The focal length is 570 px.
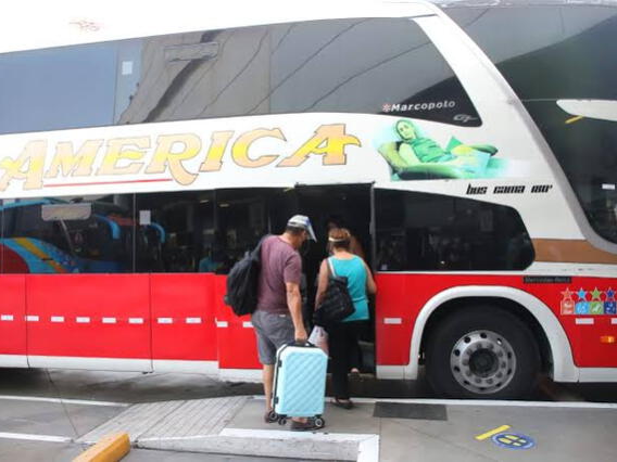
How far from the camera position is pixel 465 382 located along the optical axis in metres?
5.67

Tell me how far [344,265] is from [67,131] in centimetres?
357

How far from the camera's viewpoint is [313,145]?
5.75 m

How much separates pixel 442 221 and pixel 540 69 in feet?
5.70

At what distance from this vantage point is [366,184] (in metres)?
5.67

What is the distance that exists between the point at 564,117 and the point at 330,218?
244cm

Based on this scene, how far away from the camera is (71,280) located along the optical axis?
6.44 meters

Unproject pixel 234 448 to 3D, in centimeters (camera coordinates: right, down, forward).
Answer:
(-60, 177, 460)

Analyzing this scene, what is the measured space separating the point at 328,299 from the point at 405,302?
0.91 metres

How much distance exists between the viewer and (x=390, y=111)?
5667mm

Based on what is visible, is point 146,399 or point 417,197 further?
point 146,399

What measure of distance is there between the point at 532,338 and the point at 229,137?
3.65m

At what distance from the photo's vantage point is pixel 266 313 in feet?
16.2

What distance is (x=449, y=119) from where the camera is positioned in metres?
5.57

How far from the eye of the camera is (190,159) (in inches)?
237

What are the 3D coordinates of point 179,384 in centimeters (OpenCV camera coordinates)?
(-166, 199, 731)

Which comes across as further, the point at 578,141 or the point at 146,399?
the point at 146,399

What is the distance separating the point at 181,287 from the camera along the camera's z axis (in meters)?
6.13

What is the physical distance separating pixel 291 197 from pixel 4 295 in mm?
3690

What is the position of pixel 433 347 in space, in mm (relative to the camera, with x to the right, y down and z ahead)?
(1257, 1170, 5690)

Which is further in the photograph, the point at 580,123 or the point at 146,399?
the point at 146,399
